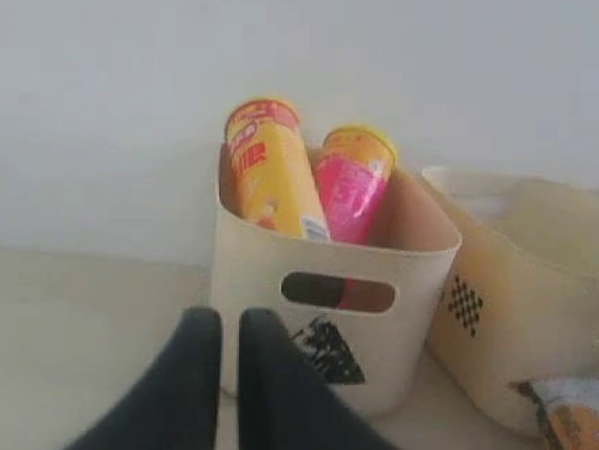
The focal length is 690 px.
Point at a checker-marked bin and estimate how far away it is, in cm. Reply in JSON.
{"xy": [366, 353], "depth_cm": 48.1}
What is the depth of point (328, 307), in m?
0.478
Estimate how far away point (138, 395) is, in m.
0.085
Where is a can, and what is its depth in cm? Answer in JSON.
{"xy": [266, 149], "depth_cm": 56.4}
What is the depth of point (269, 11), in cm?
60.8
